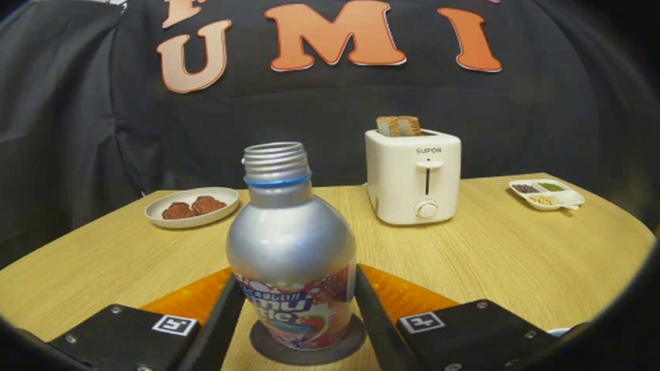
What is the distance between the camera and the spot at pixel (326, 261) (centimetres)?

About 11.0 cm.

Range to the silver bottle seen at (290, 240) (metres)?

About 0.106 m.

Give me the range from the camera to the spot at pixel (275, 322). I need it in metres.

About 0.121 m.

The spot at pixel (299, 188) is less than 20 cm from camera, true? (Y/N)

Y.

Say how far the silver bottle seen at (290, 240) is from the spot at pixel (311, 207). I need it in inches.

About 0.8 in.

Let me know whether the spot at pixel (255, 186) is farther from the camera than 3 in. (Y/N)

Y.

